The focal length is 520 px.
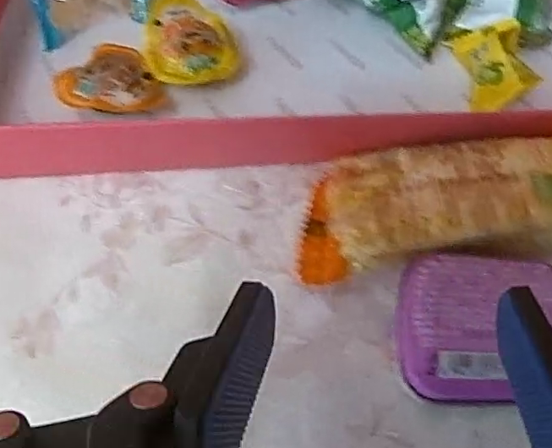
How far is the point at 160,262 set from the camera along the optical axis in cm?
16.8

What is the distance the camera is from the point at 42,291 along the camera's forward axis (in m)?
0.162

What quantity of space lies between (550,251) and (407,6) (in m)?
0.121

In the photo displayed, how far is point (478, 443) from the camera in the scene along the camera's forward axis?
140mm

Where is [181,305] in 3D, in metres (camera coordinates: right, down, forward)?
(-0.030, 0.026, 0.162)

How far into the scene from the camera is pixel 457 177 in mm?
156

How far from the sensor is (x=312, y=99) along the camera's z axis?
0.201 m

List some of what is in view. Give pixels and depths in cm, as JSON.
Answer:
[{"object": "purple pack", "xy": [455, 330], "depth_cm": 14.0}, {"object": "orange cracker pack", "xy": [446, 199], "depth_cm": 15.3}, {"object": "pink tray", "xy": [269, 145], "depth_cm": 17.2}]

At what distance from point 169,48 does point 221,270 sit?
3.41 inches

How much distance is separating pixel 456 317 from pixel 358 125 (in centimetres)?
6.8

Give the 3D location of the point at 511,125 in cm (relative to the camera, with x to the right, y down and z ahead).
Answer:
(8.1, -3.4, 16.4)

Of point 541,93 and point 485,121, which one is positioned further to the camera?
point 541,93

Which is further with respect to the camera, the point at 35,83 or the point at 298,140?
the point at 35,83

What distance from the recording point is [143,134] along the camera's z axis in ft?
0.529

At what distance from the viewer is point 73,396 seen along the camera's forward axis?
0.480 ft

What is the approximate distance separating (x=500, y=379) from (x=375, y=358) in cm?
3.9

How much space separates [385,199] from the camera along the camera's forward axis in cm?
16.0

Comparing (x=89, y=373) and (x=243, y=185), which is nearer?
(x=89, y=373)
